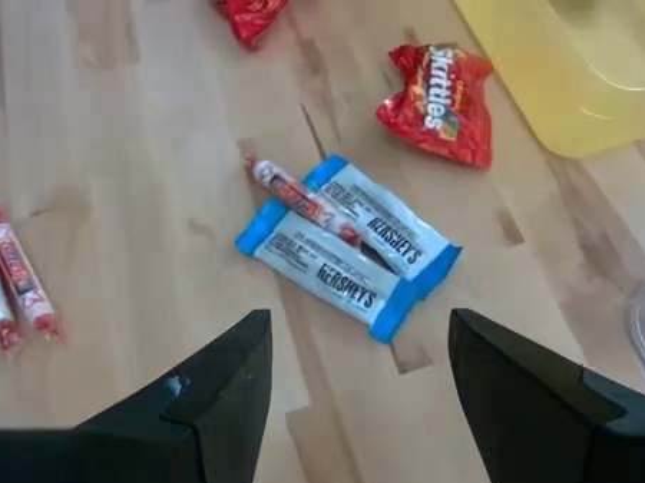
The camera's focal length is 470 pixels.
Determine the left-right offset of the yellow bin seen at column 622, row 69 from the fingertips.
17.2 centimetres to the right

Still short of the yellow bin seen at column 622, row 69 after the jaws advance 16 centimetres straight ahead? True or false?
True

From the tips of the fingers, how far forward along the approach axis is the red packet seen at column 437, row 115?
About 17.5 centimetres

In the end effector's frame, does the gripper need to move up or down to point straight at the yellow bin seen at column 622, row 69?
Up

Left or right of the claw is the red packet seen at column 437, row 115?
Right

